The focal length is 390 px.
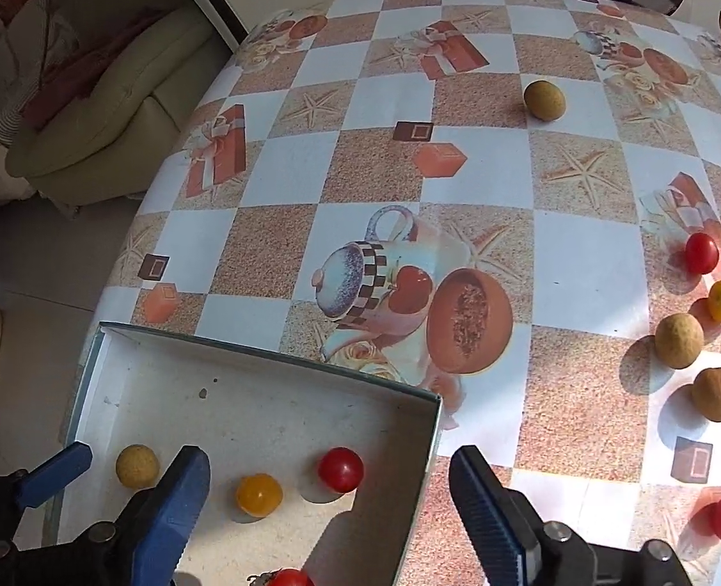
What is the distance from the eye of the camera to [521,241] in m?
0.19

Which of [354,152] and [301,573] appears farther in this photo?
[354,152]

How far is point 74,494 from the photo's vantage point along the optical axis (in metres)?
0.18

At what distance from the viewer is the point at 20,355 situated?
1.23m

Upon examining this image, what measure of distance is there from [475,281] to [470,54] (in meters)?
0.21

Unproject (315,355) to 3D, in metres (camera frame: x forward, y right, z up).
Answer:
(0.198, -0.023, -0.032)

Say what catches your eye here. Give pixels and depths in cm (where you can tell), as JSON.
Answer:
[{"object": "lone longan", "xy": [544, 100], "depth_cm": 20.4}, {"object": "checkered tablecloth", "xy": [466, 169], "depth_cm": 22.0}, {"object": "white cardboard tray", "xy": [273, 372]}, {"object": "tan longan", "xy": [138, 465], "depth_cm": 17.4}]

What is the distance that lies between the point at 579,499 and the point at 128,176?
1.27 meters

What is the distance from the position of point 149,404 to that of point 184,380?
0.03m

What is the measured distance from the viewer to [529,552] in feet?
0.20

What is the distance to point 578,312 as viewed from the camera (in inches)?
6.60

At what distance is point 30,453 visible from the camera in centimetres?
98.7

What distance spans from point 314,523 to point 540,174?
0.724 ft

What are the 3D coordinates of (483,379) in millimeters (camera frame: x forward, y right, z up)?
(169, 56, -37)

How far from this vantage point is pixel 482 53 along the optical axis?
0.866ft

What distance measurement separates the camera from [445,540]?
143 millimetres

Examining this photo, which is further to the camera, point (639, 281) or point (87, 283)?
point (87, 283)

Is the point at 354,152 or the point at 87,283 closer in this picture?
the point at 354,152
